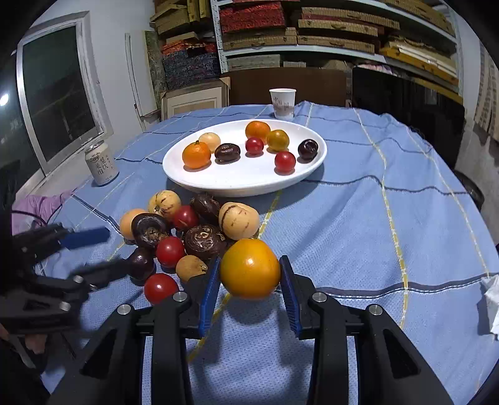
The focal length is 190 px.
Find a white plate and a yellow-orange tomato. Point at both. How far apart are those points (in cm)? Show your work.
White plate: pixel (248, 176), depth ≈ 26.3 cm
Yellow-orange tomato: pixel (250, 270), depth ≈ 10.2 cm
Gap in the image plane ≈ 8.2 cm
Depth gap = 26.3 - 10.2 = 16.1 cm
Total distance = sqrt(gap in the image plane^2 + depth gap^2) = sqrt(8.2^2 + 16.1^2) = 18.1 cm
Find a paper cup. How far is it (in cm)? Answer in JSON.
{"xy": [283, 97], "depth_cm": 43.5}
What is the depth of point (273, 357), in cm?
10.6
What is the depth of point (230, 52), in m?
1.029
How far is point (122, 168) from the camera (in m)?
0.382
